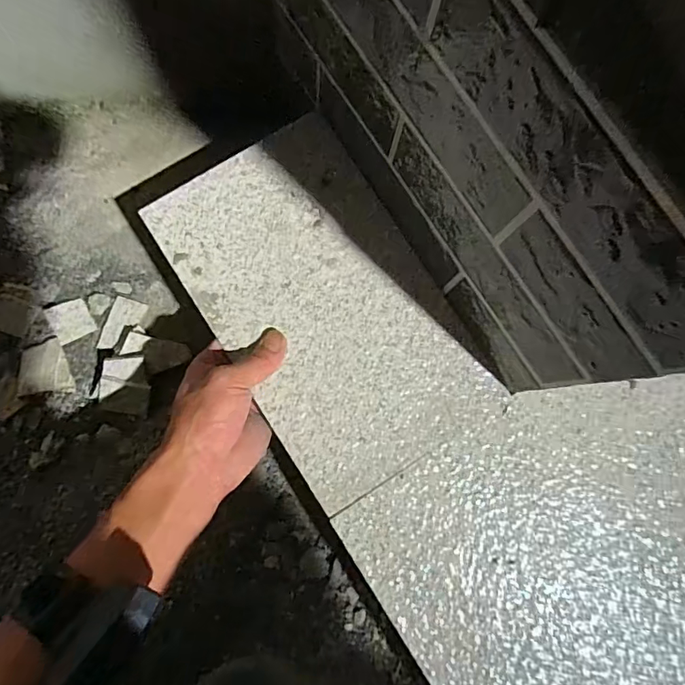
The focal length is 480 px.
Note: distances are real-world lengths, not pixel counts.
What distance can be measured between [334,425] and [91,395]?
0.811 ft

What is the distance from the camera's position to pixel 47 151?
50.1cm

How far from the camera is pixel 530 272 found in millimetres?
272

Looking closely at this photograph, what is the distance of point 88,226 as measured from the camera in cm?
49.4

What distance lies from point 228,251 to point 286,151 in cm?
10.0

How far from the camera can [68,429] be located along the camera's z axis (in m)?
0.458

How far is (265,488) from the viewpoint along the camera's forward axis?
45.8 centimetres

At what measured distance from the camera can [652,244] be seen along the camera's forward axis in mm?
184

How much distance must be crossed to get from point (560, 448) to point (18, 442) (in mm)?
491

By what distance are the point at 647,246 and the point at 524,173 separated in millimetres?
68

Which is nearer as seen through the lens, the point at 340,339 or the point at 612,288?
the point at 612,288

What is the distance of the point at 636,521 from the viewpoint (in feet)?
1.272

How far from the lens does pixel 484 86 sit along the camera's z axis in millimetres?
219

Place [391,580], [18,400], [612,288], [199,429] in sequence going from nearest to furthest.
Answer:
[612,288] < [199,429] < [391,580] < [18,400]

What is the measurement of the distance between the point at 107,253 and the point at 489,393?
1.309 ft

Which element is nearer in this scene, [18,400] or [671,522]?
[671,522]

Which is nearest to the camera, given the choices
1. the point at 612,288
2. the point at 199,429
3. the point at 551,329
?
the point at 612,288

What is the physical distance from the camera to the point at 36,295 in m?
0.468

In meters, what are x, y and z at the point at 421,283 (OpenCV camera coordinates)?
(0.068, -0.050, 0.409)

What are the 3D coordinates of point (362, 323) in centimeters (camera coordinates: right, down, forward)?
(1.7, -1.6, 40.0)

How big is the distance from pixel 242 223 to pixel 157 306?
14.7cm

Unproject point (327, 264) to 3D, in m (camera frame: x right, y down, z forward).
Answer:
(-0.013, -0.066, 0.405)
